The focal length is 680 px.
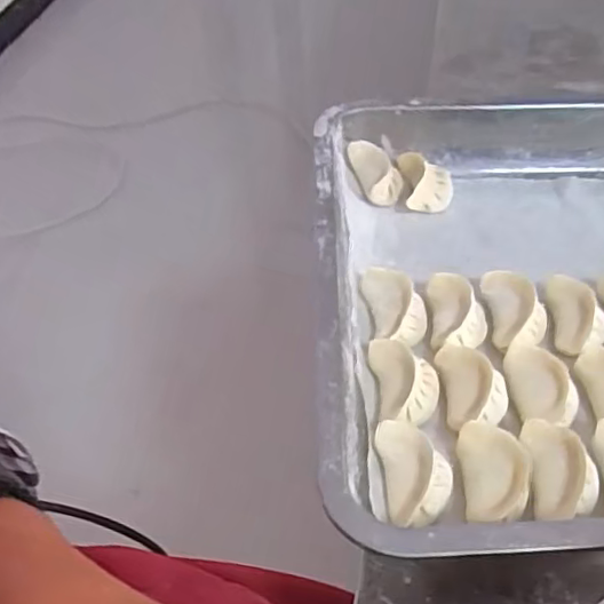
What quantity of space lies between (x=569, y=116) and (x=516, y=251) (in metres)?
0.124

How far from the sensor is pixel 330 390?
0.315 m

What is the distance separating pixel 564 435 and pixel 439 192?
0.214 m

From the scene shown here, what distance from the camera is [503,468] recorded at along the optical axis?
307mm

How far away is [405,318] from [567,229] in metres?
0.165

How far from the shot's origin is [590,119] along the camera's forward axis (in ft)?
1.627

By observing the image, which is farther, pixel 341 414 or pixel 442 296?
pixel 442 296

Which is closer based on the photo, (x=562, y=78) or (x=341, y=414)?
(x=341, y=414)

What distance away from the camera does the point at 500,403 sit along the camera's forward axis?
341 millimetres

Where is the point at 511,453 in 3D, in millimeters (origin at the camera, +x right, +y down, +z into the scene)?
(100, 72, 310)

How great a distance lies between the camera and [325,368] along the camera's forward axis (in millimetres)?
339

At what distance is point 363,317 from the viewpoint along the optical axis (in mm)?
401

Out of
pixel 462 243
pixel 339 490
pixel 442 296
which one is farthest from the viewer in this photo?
pixel 462 243

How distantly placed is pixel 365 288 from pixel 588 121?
227 mm

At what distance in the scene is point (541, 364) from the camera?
1.143 feet

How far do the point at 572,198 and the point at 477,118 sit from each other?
0.093 meters

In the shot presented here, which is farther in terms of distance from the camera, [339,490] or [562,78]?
[562,78]

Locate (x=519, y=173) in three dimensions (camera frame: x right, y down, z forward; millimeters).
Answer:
(164, -96, 507)

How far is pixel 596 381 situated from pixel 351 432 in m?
0.138

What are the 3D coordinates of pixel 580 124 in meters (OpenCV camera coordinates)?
(0.206, -0.130, 0.497)

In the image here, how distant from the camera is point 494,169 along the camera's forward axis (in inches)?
20.00

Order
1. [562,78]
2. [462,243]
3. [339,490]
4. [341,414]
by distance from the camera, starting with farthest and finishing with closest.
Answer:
[562,78] → [462,243] → [341,414] → [339,490]

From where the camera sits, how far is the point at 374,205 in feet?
1.603
